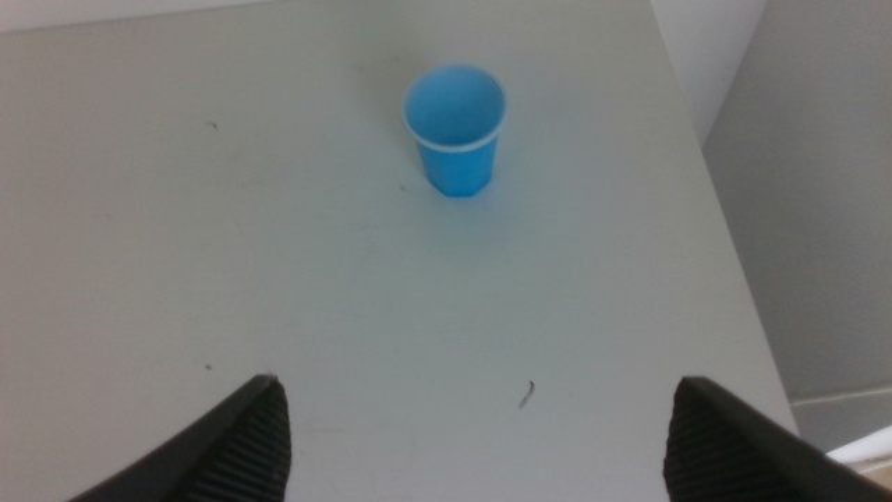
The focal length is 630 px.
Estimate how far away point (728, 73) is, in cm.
71.1
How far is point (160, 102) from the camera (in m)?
0.540
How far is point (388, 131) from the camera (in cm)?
50.6
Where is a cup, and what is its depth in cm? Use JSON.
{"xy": [453, 99], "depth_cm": 44.8}
